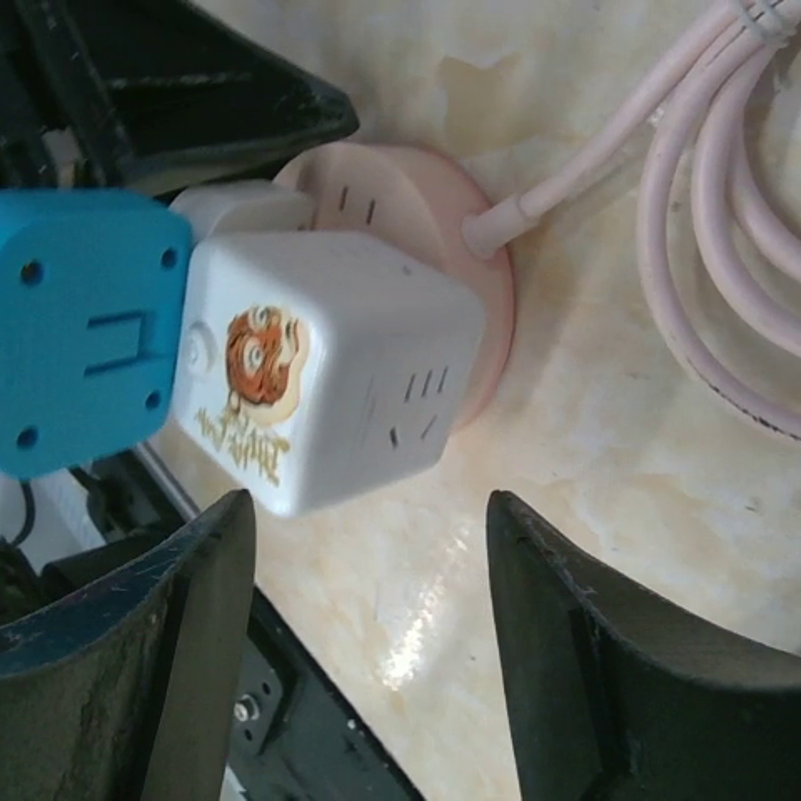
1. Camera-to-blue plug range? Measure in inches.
It's roughly 5.9 inches from the lens.
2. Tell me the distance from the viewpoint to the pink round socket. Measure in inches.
It's about 8.1 inches away.
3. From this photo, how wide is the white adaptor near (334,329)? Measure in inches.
My estimate is 2.7 inches.
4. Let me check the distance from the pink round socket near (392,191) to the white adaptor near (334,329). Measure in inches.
Approximately 3.0 inches.
